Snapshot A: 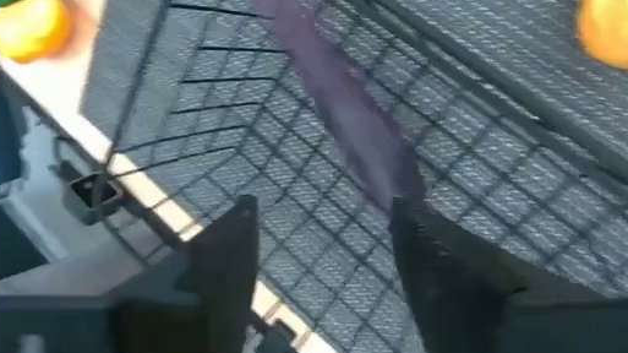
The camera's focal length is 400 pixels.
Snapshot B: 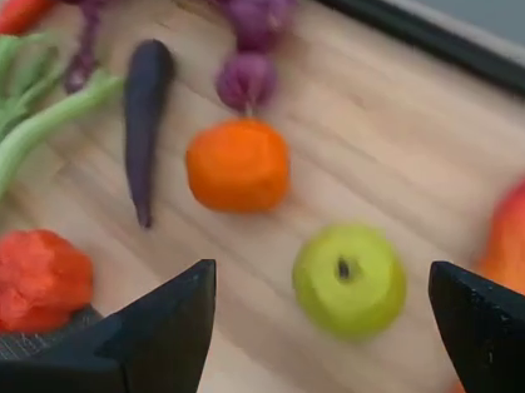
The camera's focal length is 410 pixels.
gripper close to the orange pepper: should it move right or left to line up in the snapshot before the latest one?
Left.

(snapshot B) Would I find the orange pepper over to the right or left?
Left.

